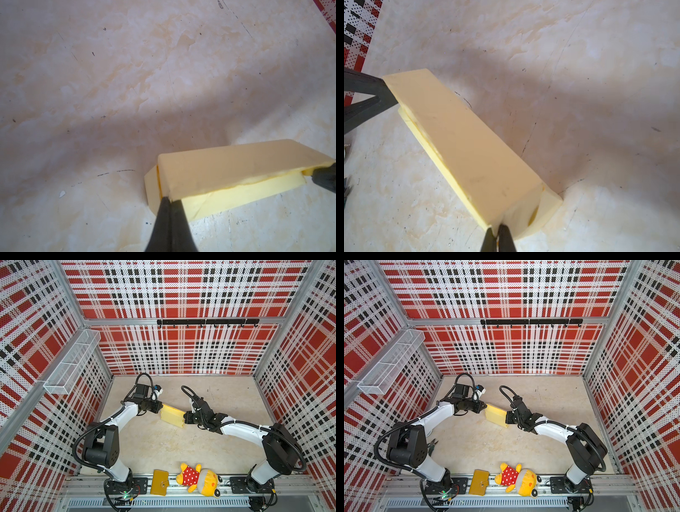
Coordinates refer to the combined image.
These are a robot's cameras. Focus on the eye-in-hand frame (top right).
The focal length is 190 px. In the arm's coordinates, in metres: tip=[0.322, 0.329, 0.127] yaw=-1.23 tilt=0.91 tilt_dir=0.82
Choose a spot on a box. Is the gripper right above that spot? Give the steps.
Box: pixel (470, 149)
Going straight down, the gripper lands at: (518, 229)
Error right in the picture ≈ -0.018 m
Error up in the picture ≈ 0.046 m
Picture right, in the arm's axes = (cos(yaw), sin(yaw)) = (cos(-1.23), sin(-1.23)) = (0.334, -0.942)
Picture up, in the arm's axes = (-sin(yaw), cos(yaw)) = (0.942, 0.334)
Move = error right × picture right + error up × picture up = -0.018 × (0.334, -0.942) + 0.046 × (0.942, 0.334) = (0.037, 0.032) m
Goal = tip + move = (0.322, 0.329) + (0.037, 0.032) = (0.359, 0.361) m
Distance to move = √(0.037² + 0.032²) = 0.049 m
Lined up (within 0.02 m)? 0.049 ≥ 0.02, so no
